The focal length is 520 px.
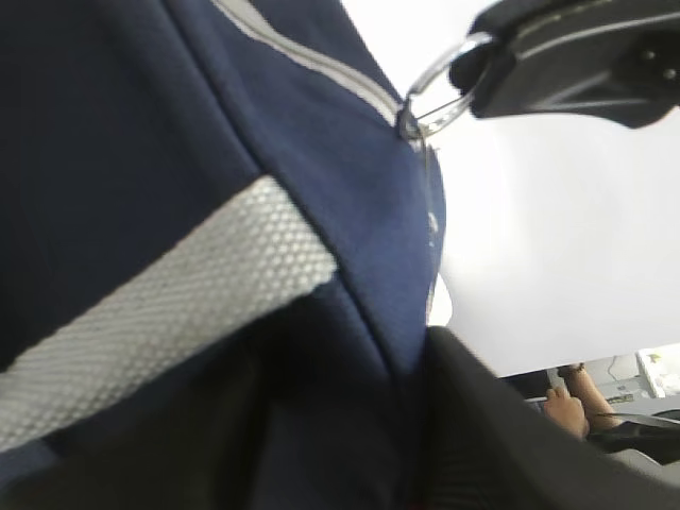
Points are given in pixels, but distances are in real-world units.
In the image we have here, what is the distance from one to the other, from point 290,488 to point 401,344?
0.038 meters

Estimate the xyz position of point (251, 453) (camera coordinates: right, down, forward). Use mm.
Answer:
(-16, 39, 95)

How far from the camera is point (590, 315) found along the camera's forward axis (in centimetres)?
71.5

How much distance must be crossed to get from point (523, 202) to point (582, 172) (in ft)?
0.269

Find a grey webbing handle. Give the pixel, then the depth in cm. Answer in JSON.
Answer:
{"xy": [182, 308], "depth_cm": 8.9}

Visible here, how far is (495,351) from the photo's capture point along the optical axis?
30.92 inches

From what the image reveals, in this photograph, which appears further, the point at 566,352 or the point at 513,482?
the point at 566,352

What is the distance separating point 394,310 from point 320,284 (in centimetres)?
2.0

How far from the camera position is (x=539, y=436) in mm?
75

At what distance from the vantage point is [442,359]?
0.101 metres

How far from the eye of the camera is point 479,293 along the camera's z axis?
0.771 meters

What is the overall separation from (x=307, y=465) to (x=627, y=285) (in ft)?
2.282

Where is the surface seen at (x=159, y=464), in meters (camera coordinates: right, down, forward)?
(-0.021, 0.027, 0.062)

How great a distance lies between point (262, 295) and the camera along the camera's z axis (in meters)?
0.087

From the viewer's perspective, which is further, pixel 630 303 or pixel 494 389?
pixel 630 303

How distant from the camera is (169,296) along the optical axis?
0.091 metres

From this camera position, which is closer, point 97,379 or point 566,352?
point 97,379

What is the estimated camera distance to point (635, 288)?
684 mm
